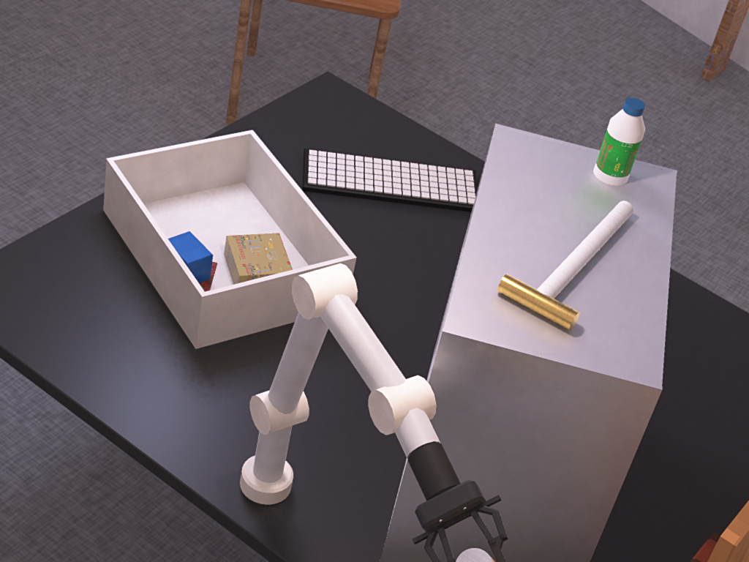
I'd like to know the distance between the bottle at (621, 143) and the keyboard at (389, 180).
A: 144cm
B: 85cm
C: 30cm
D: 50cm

B

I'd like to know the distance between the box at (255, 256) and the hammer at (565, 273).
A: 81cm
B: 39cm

A

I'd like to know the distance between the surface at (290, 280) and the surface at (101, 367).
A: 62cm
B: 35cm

B

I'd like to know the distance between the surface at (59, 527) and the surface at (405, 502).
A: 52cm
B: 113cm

B

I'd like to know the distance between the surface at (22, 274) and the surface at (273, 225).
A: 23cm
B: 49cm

B

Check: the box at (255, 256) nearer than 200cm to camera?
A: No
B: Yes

A

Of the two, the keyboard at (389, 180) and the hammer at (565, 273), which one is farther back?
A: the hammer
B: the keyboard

B

